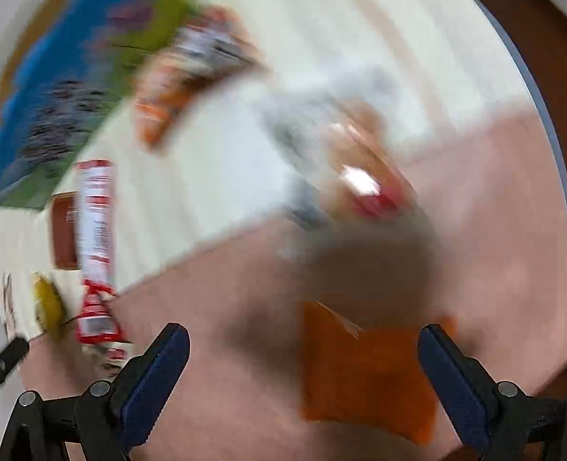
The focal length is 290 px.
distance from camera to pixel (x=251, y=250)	20.0 cm
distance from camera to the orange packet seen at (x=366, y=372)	17.9 cm
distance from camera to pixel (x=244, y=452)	22.3 cm
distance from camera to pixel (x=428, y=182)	15.3 cm
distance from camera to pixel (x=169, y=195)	22.2 cm
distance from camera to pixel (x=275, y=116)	18.1 cm
